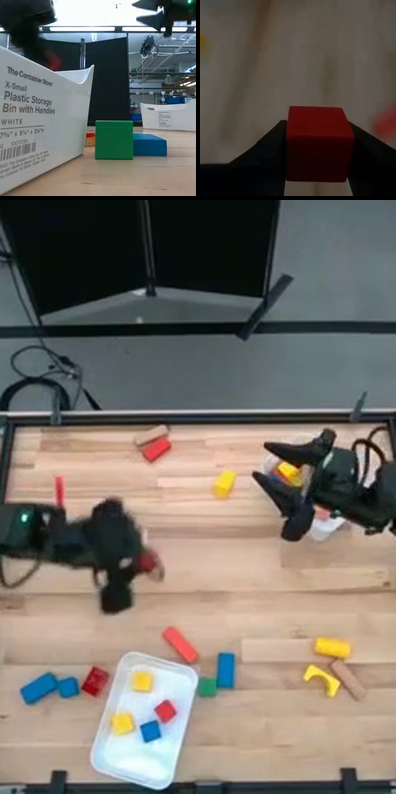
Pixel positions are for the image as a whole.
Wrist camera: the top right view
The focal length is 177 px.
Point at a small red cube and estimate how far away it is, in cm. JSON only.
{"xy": [319, 142], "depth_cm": 8.1}
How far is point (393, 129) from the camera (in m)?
0.237
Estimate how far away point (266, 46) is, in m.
0.292
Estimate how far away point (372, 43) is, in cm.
28.7
